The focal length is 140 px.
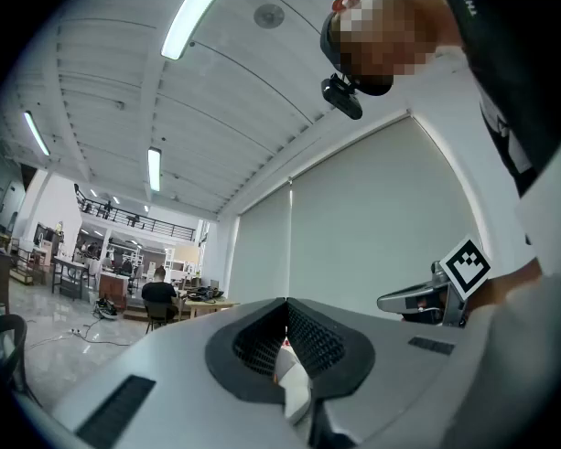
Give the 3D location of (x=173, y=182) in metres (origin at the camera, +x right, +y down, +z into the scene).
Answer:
(-2.240, -0.896, 2.440)

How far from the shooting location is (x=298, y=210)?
1.739 m

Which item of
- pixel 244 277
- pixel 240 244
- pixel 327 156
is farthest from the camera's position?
pixel 240 244

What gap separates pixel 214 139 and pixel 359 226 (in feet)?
6.816

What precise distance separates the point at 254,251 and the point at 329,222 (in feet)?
4.481

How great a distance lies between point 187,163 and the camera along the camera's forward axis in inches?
79.22

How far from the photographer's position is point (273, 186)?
2203 millimetres

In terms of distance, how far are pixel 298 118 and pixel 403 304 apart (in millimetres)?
1899

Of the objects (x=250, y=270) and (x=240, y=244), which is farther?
(x=240, y=244)

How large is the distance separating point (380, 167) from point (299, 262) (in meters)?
1.271

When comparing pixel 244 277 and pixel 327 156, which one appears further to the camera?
pixel 244 277

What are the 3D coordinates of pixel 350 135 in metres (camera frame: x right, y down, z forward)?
(0.770, -0.992, 1.284)

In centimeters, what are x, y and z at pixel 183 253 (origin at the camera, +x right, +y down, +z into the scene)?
(-338.5, 99.7, 421.0)

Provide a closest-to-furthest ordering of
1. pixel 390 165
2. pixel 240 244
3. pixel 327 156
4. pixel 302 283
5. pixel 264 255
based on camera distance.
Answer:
pixel 390 165 < pixel 302 283 < pixel 327 156 < pixel 264 255 < pixel 240 244

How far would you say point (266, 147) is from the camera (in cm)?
185.2

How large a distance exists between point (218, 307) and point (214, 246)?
85.43 inches

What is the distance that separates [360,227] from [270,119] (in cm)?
156.6

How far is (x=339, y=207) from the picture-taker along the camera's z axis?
131.1 cm

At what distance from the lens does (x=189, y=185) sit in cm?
258.2

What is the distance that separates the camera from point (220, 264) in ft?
9.529

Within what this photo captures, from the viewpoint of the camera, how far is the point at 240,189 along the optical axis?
2.772m

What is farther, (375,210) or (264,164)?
(264,164)

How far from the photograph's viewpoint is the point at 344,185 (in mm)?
1320
